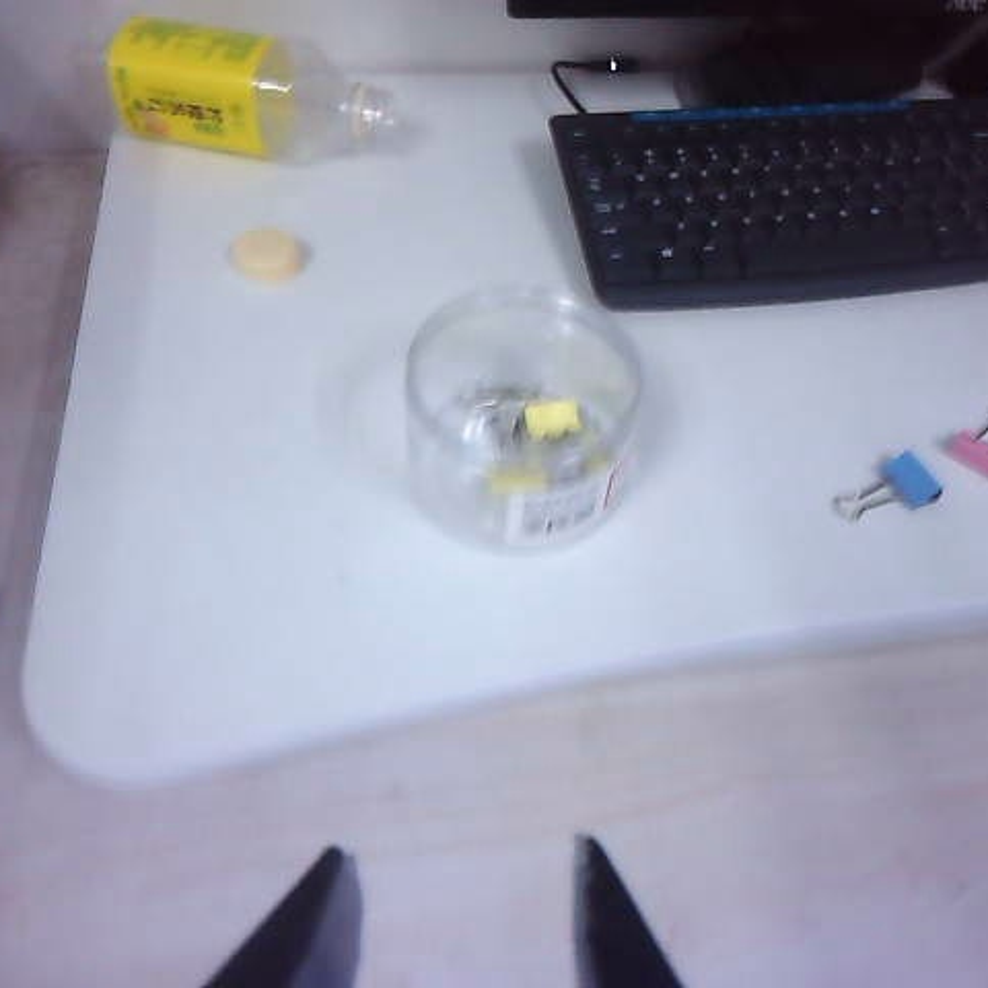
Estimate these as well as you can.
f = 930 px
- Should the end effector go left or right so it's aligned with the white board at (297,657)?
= left
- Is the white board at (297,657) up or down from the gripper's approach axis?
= down
